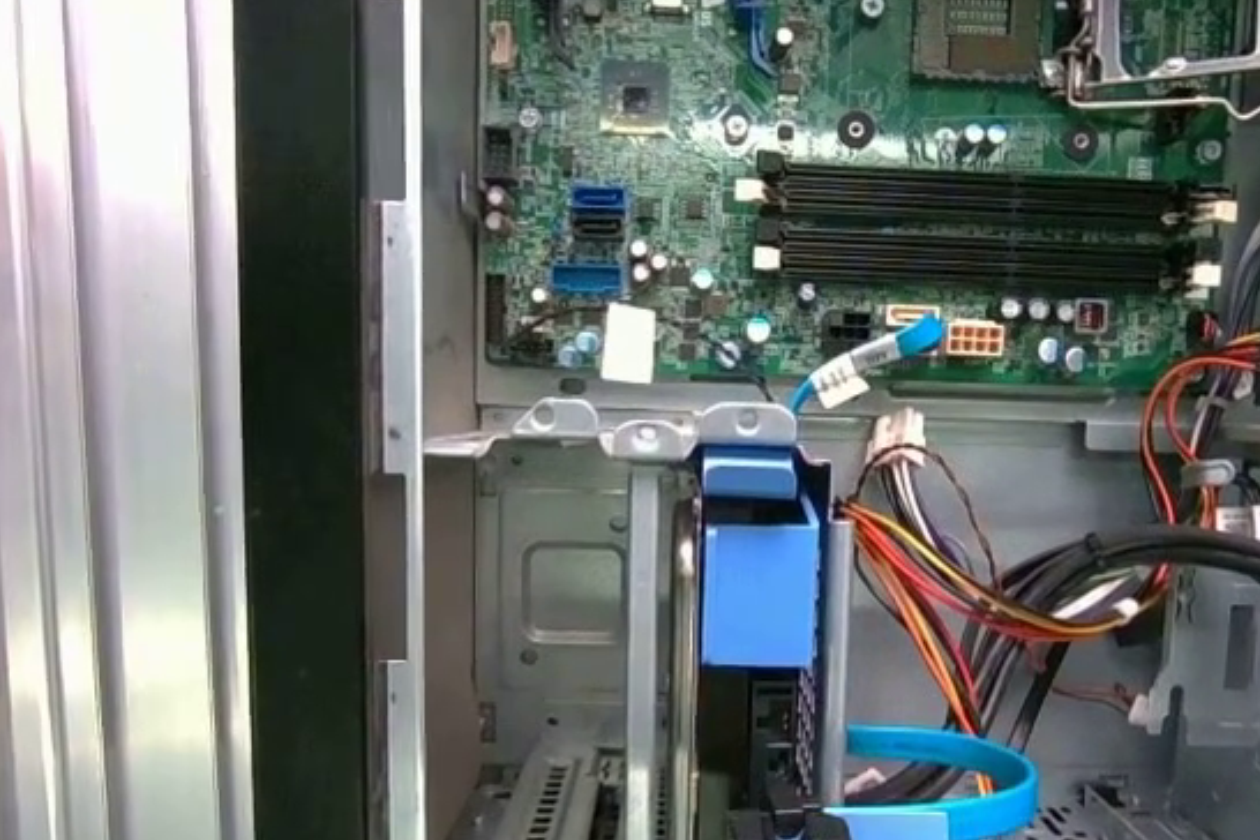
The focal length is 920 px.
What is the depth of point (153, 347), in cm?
31.2
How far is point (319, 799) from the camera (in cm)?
15.2
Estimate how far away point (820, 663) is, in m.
0.182
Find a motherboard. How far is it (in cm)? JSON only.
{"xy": [790, 146], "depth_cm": 29.8}
